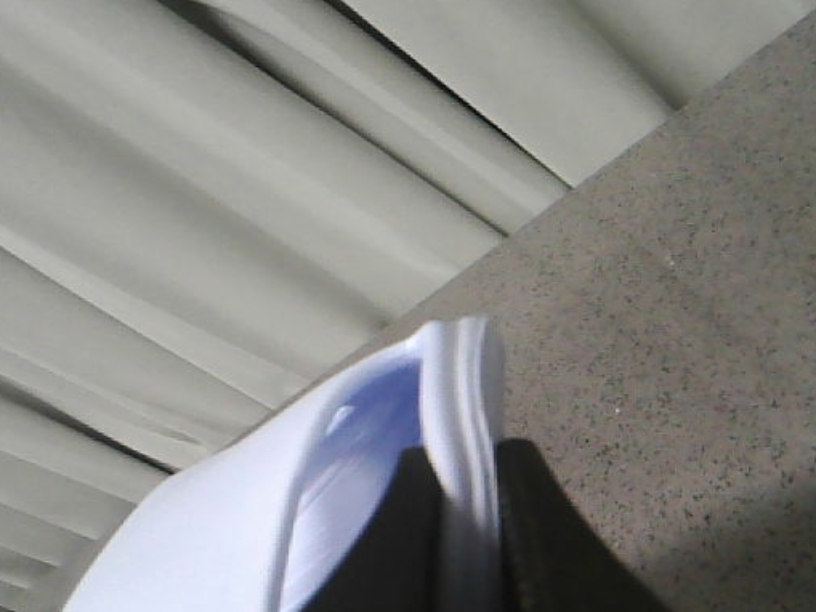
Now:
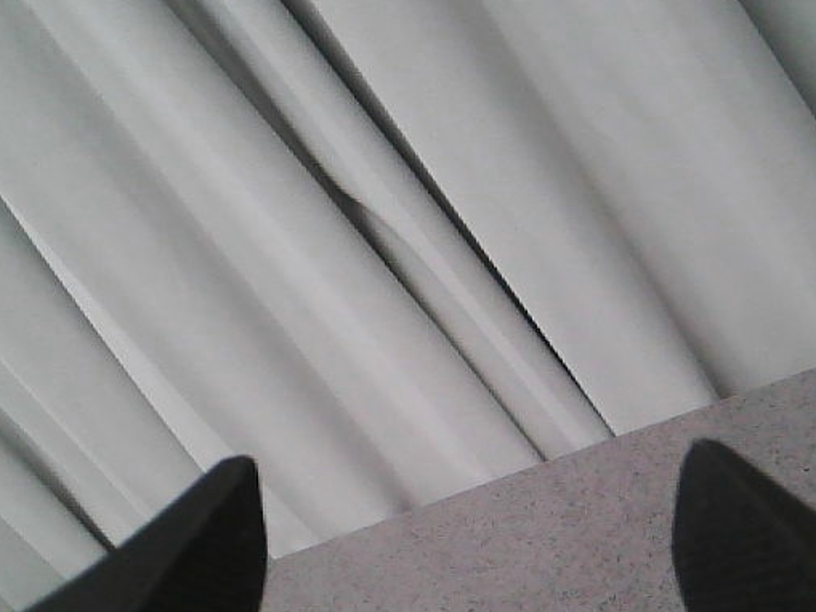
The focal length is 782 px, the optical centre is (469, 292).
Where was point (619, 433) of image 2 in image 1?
[575, 184]
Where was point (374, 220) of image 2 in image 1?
[234, 23]
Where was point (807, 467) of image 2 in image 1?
[781, 155]
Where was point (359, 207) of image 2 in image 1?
[210, 10]
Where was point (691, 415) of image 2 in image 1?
[647, 139]
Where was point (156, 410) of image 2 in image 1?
[93, 304]
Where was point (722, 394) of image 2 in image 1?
[675, 106]
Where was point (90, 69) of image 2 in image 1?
out of view
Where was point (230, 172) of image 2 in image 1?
[39, 11]
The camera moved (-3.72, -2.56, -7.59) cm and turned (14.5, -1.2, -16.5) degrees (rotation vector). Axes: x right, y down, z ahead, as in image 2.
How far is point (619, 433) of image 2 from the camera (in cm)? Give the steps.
In image 1: (575, 184)
Lens distortion: small
Without the rotation = (575, 184) rotated by (-14.5, 1.2, 16.5) degrees = (590, 417)
Shift in x = 590 − 619 = -29 px
Pixels from centre = 590 − 469 = 121 px
Depth = (focal length × move right − pixels from centre × move ahead) / shift = (782 × (-3.72) − 121 × (-7.59)) / (-29) = (-2909.04 − (-918.39)) / (-29) = -1990.65 / (-29) = 68.6 cm
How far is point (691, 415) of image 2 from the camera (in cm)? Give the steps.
In image 1: (647, 139)
Lens distortion: small
Without the rotation = (647, 139) rotated by (-14.5, 1.2, 16.5) degrees = (670, 395)
Shift in x = 670 − 691 = -21 px
Pixels from centre = 670 − 469 = 201 px
Depth = (focal length × move right − pixels from centre × move ahead) / shift = (782 × (-3.72) − 201 × (-7.59)) / (-21) = (-2909.04 − (-1525.59)) / (-21) = -1383.45 / (-21) = 65.9 cm
